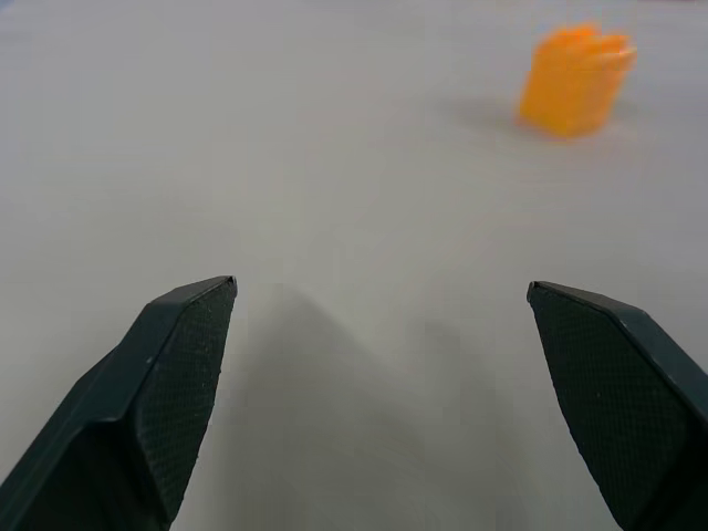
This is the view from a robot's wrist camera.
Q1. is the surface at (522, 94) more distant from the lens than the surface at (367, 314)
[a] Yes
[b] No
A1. [a]

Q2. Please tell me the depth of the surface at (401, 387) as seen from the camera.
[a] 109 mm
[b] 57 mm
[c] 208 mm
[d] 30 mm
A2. [a]

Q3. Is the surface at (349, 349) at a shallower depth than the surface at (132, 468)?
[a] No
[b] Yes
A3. [a]

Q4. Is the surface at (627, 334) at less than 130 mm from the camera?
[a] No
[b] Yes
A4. [b]

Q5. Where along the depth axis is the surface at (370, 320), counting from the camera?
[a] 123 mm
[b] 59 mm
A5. [a]

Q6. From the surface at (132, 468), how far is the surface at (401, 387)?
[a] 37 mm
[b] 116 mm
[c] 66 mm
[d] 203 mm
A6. [c]

